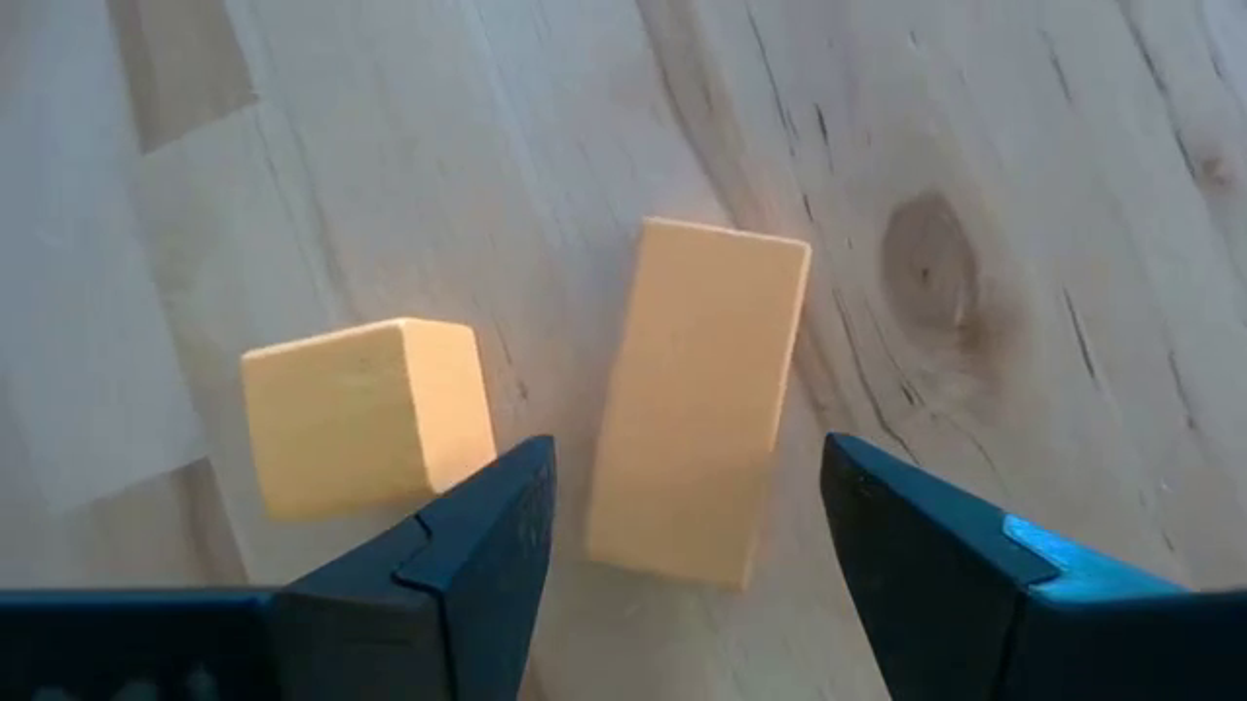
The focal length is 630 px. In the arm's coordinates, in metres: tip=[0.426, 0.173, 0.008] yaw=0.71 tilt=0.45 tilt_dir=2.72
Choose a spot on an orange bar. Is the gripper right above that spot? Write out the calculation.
Orange bar: pixel (696, 398)
Where the gripper would land: (696, 460)
Gap right in the picture ≈ 0.002 m
Gap up in the picture ≈ 0.011 m
Picture right, in the arm's axes = (cos(yaw), sin(yaw)) = (cos(0.71), sin(0.71)) = (0.758, 0.652)
Picture up, in the arm's axes = (-sin(yaw), cos(yaw)) = (-0.652, 0.758)
Move = gap right · picture right + gap up · picture up = 0.002 · (0.758, 0.652) + 0.011 · (-0.652, 0.758) = (-0.006, 0.010) m
Target = tip + move = (0.426, 0.173) + (-0.006, 0.010) = (0.420, 0.183) m
Distance to move = √((-0.006)² + 0.010²) = 0.012 m
Lined up (within 0.02 m)? 0.012 < 0.02, so yes
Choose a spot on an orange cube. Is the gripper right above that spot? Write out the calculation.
Orange cube: pixel (367, 413)
Where the gripper would land: (696, 460)
Gap right in the picture ≈ -0.051 m
Gap up in the picture ≈ 0.008 m
Picture right, in the arm's axes = (cos(yaw), sin(yaw)) = (cos(0.71), sin(0.71)) = (0.758, 0.652)
Picture up, in the arm's axes = (-sin(yaw), cos(yaw)) = (-0.652, 0.758)
Move = gap right · picture right + gap up · picture up = -0.051 · (0.758, 0.652) + 0.008 · (-0.652, 0.758) = (-0.044, -0.027) m
Target = tip + move = (0.426, 0.173) + (-0.044, -0.027) = (0.382, 0.146) m
Distance to move = √((-0.044)² + (-0.027)²) = 0.052 m
Lined up (within 0.02 m)? 0.052 ≥ 0.02, so no
